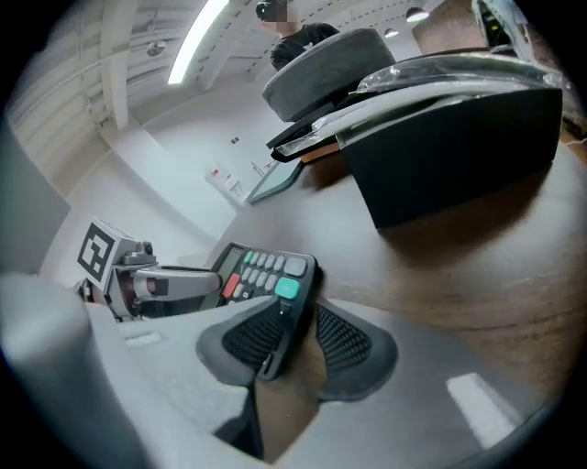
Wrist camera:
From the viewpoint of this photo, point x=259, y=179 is 2.9 meters away.
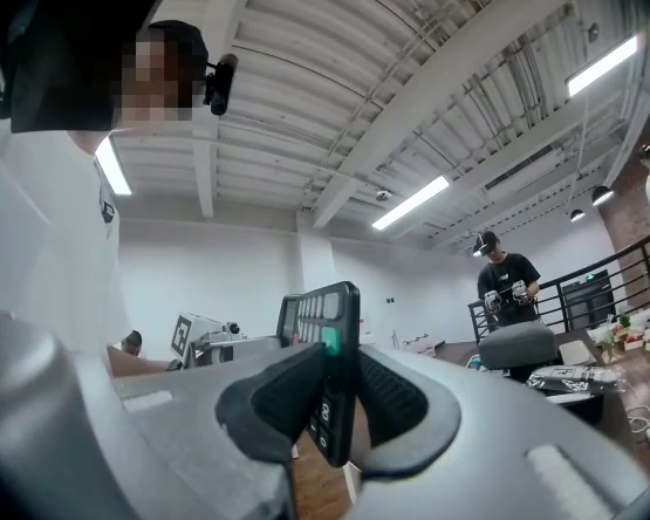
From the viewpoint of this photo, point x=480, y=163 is 1.9 meters away.
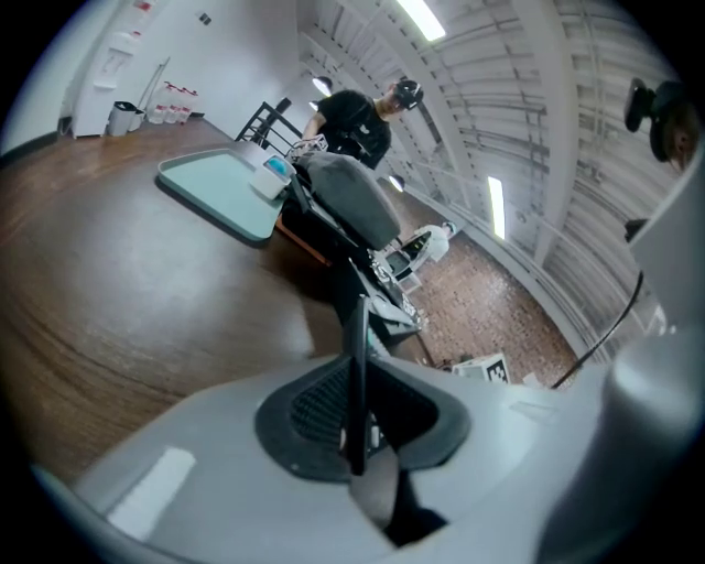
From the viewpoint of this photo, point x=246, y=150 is 0.5 meters away.
